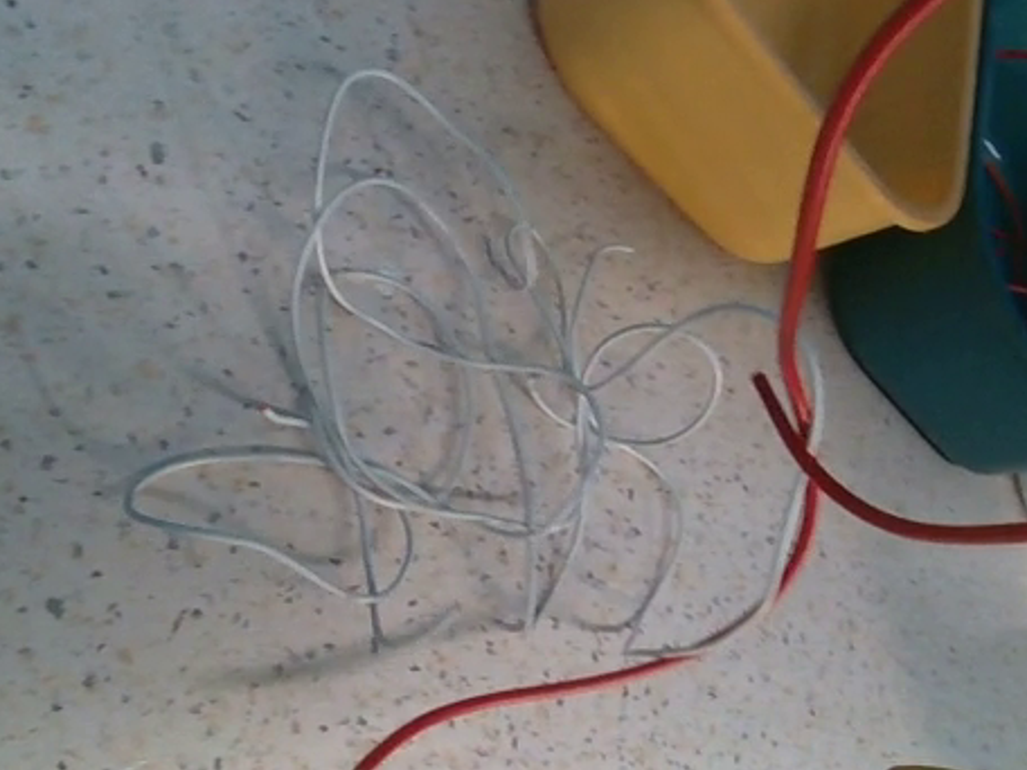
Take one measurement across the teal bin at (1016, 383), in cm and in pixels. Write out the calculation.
Real size: about 17.3 cm
Opposite edges: (981, 41), (981, 471)
Apparent size = 471 - 41 = 430 px
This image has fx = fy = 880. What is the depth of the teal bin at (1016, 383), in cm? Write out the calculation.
Distance = focal length * real size / apparent size = 880 * 17.3 / 430 = 35.4 cm
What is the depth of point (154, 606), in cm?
18.0
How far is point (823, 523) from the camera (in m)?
0.33
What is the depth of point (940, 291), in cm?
31.7
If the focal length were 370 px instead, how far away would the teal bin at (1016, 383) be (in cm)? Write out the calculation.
Distance = focal length * real size / apparent size = 370 * 17.3 / 430 = 14.9 cm
